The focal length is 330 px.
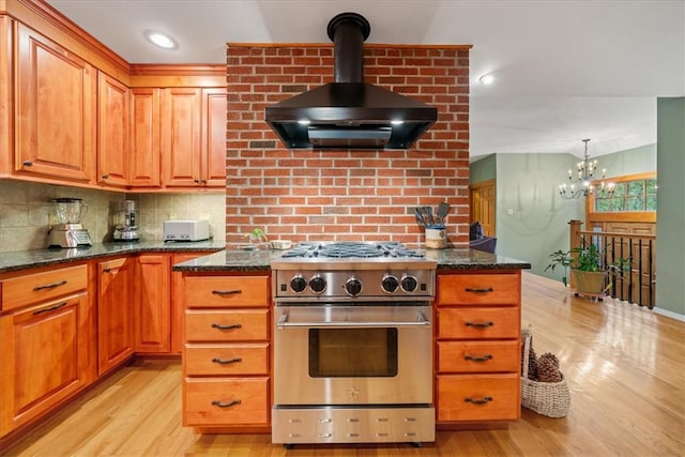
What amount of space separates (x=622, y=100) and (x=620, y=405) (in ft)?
12.5

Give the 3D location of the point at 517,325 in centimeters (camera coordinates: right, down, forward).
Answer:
(88, 49, 167)

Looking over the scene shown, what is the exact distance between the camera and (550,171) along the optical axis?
7.37 meters

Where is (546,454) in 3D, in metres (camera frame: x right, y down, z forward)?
(0.98, 1.08, 1.59)

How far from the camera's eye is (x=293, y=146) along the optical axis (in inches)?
91.4

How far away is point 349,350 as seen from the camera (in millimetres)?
1617

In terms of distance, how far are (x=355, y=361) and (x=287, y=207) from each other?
3.88ft

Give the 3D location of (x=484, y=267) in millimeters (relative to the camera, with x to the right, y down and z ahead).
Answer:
(699, 190, 1635)

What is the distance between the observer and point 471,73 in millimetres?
2854

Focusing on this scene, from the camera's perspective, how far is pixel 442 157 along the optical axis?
238cm

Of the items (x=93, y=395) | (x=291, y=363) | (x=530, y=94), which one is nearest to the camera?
(x=291, y=363)

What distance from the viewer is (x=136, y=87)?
2.71 metres

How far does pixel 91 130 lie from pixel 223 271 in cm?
169

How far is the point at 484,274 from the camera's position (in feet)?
5.43

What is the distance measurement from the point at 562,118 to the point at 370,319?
16.2ft

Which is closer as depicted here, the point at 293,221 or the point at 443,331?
the point at 443,331

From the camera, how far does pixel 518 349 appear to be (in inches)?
65.9

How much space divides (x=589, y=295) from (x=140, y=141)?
5411 millimetres

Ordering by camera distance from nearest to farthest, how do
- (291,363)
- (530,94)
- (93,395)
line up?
1. (291,363)
2. (93,395)
3. (530,94)

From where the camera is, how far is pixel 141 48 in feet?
8.00

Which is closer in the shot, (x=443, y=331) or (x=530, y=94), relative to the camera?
(x=443, y=331)

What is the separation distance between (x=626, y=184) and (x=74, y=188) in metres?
8.88

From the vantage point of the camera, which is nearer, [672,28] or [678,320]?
[672,28]
